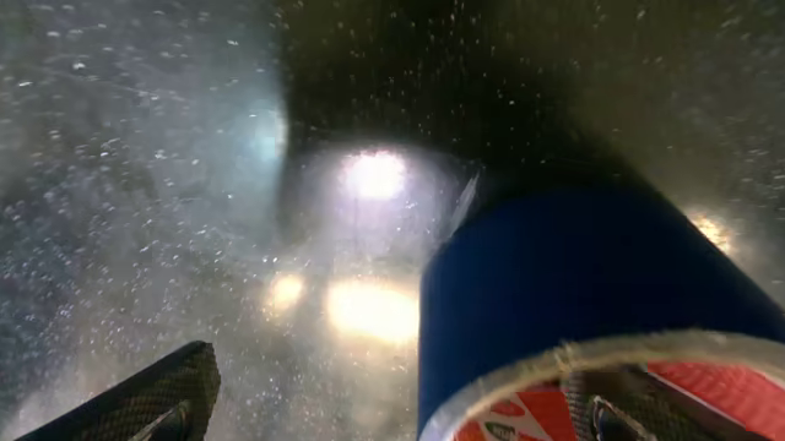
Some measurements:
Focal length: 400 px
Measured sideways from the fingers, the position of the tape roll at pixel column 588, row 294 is 35 mm to the right.
